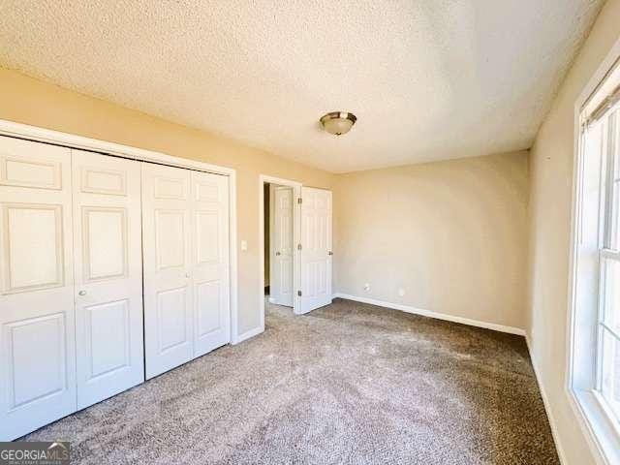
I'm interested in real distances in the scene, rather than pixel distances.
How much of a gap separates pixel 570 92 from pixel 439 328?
2.98 metres

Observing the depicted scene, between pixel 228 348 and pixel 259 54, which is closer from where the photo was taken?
pixel 259 54

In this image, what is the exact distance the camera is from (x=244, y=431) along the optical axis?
183 cm

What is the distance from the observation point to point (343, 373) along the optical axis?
2566 millimetres

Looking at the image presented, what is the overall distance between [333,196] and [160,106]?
130 inches

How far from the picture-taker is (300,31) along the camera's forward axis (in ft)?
4.49

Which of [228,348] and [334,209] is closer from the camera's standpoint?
[228,348]

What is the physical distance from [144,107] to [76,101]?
1.46 feet

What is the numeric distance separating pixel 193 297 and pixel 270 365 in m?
1.06

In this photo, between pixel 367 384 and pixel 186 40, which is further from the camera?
pixel 367 384

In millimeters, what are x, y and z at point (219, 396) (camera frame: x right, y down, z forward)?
(-746, 1352, 2213)

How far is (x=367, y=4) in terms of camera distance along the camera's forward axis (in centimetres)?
120

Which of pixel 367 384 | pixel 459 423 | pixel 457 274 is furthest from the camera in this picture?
pixel 457 274

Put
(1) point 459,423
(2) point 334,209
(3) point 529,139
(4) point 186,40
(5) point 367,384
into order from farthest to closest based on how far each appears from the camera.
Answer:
(2) point 334,209 > (3) point 529,139 > (5) point 367,384 > (1) point 459,423 > (4) point 186,40

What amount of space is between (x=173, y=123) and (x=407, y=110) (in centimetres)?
217

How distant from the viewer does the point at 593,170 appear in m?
1.39

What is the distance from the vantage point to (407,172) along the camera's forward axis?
4367 mm

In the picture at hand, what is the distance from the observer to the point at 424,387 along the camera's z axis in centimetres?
235

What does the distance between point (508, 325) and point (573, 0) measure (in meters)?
3.64

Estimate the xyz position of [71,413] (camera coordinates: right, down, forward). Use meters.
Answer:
(-1.77, 1.34, 2.00)

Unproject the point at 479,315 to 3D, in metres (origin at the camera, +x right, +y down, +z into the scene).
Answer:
(2.39, 1.17, 3.81)

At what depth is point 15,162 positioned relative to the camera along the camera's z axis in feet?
5.74

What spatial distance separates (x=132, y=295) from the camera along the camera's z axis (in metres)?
2.35
